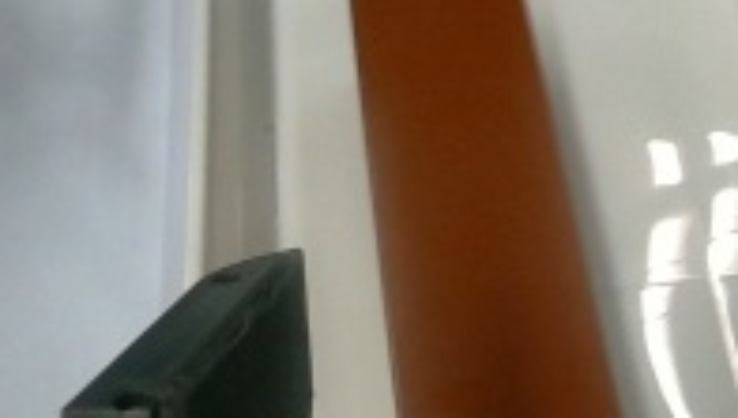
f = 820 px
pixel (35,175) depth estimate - 27.9 cm.
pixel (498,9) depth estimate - 22.3 cm.
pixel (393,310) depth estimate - 18.7 cm.
